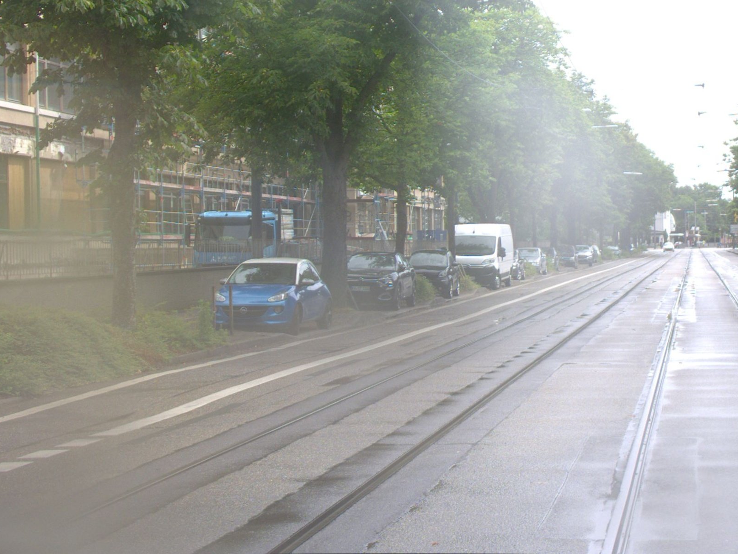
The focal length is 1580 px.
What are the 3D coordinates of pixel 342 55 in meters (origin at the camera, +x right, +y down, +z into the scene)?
(-0.54, -4.46, 32.04)

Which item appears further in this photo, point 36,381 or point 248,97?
point 248,97

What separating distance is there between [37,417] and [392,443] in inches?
202

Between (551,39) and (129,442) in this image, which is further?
(551,39)

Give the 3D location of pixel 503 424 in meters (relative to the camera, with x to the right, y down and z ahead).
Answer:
(1.14, 1.24, 13.43)

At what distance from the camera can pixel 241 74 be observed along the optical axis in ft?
107

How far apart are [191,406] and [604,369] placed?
18.1 ft

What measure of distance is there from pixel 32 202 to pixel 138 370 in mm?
32017

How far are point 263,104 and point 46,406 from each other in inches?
609

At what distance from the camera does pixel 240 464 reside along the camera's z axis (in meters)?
11.2

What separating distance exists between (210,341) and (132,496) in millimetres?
15137

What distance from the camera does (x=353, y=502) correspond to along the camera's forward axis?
31.0ft

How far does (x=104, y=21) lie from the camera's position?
22.2 m

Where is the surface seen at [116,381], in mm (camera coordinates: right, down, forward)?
(-3175, 1299, 19892)

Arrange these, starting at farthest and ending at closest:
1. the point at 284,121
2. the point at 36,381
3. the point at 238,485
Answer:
the point at 284,121, the point at 36,381, the point at 238,485

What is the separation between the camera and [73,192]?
55.0 meters

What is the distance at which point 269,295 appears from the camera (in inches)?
1187

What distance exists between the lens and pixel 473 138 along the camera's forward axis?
2137 inches

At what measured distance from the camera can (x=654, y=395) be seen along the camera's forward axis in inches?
624

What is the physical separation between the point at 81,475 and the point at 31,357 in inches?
308

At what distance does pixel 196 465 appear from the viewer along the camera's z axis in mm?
11279

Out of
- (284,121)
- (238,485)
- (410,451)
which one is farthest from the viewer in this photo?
(284,121)

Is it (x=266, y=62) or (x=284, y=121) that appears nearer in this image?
(x=266, y=62)
